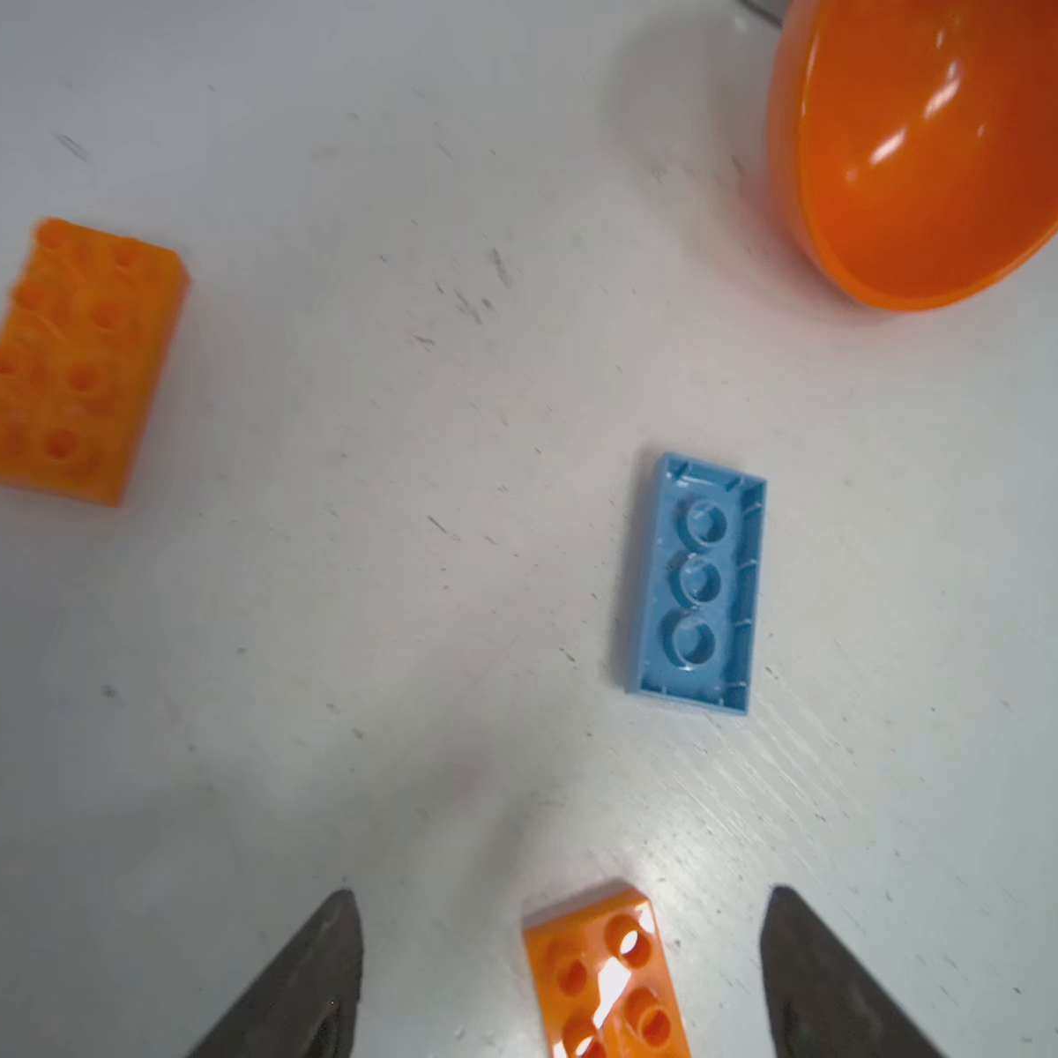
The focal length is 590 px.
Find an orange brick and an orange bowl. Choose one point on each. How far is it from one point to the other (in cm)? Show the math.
Orange brick: pixel (55, 420), depth ≈ 13.7 cm
Orange bowl: pixel (954, 115), depth ≈ 18.8 cm
Gap in the image plane ≈ 26.5 cm
Depth gap = 18.8 - 13.7 = 5.1 cm
Total distance = √(gap in the image plane² + depth gap²) = √(26.5² + 5.1²) = 27.0 cm
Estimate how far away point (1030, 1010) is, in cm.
16.4
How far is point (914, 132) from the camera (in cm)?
19.1
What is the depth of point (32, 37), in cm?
16.5
